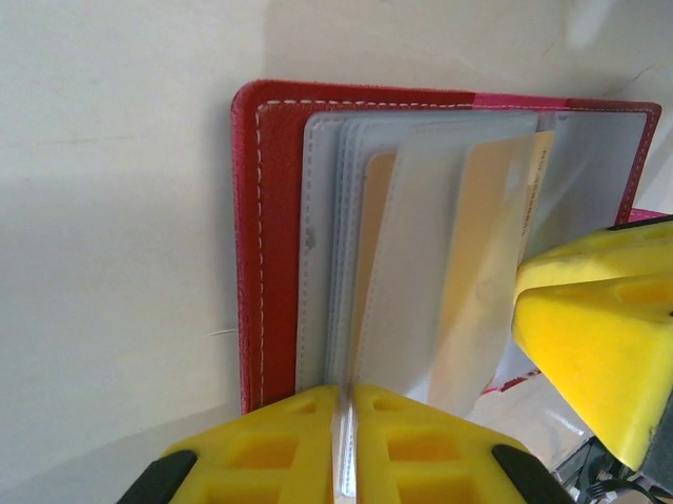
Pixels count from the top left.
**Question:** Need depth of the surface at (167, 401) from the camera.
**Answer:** 8 cm from the camera.

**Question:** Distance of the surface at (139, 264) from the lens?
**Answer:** The depth is 7 cm.

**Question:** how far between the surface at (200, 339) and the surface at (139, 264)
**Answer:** Around 2 cm, point to point.

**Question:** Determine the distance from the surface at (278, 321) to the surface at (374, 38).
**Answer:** Straight line: 6 cm.

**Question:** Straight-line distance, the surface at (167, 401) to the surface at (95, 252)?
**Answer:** Somewhere around 3 cm.

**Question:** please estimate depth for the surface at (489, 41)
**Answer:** About 10 cm from the camera.

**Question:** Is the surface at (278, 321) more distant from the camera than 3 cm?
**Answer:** yes

